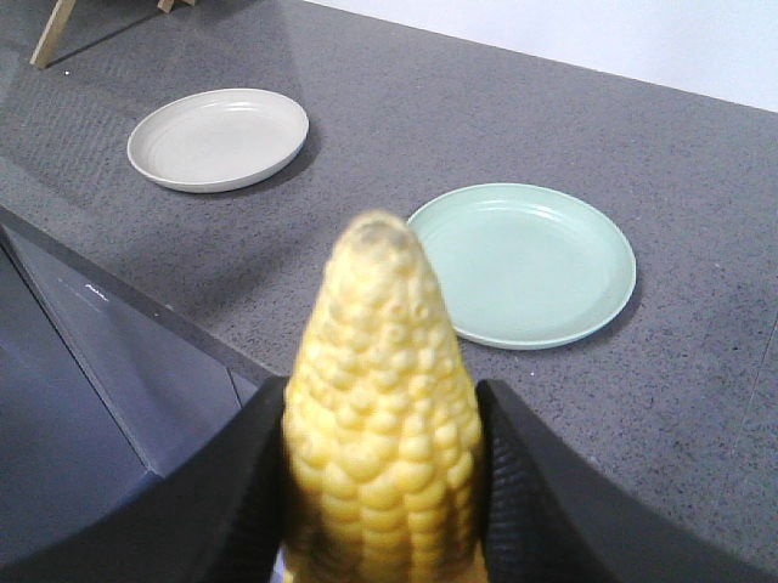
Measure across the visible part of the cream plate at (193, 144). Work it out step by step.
Physical size: about 19.8 cm
Endpoints: (129, 157), (307, 124)
Size in the image = sqrt((307 - 129)^2 + (157 - 124)^2) = 181 px
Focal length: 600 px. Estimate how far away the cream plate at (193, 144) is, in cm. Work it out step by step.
Distance = focal length * physical size / size in the image = 600 * 19.8 / 181 = 65.6 cm
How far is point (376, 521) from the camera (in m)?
0.09
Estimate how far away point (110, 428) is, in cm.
107.1
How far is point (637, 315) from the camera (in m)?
0.49
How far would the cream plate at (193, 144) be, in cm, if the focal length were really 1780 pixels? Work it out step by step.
Distance = focal length * physical size / size in the image = 1780 * 19.8 / 181 = 194.7 cm
